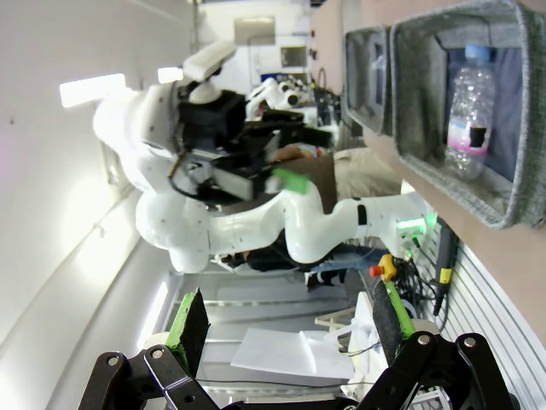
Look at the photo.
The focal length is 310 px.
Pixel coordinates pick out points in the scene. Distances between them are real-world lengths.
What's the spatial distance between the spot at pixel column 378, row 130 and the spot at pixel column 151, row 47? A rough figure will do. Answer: 3802 millimetres
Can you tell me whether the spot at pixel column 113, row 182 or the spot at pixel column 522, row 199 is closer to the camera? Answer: the spot at pixel column 522, row 199
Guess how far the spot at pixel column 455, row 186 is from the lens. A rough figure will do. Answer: 329 millimetres
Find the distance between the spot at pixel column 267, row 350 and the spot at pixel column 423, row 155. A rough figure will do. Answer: 865 millimetres
